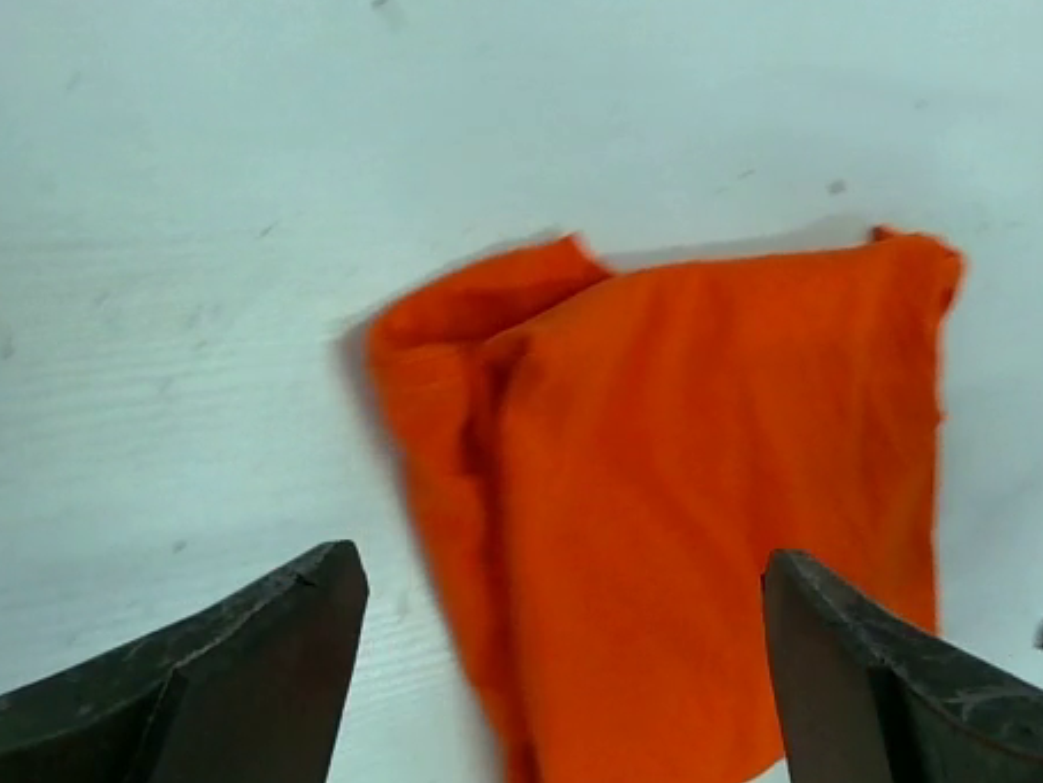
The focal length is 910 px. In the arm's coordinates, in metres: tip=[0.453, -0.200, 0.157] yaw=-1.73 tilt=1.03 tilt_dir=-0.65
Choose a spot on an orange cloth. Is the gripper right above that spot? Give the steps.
Orange cloth: pixel (616, 439)
Spot straight below the gripper: (282, 513)
Error right in the picture ~ 0.100 m
Error up in the picture ~ 0.021 m
Picture right, in the arm's axes = (cos(yaw), sin(yaw)) = (cos(-1.73), sin(-1.73)) = (-0.159, -0.987)
Picture up, in the arm's axes = (-sin(yaw), cos(yaw)) = (0.987, -0.159)
Move = error right * picture right + error up * picture up = 0.100 * (-0.159, -0.987) + 0.021 * (0.987, -0.159) = (0.005, -0.102) m
Goal = tip + move = (0.453, -0.200) + (0.005, -0.102) = (0.458, -0.302) m
Length of the move = sqrt(0.005**2 + (-0.102)**2) = 0.102 m
Lined up (within 0.02 m)? 0.102 >= 0.02, so no
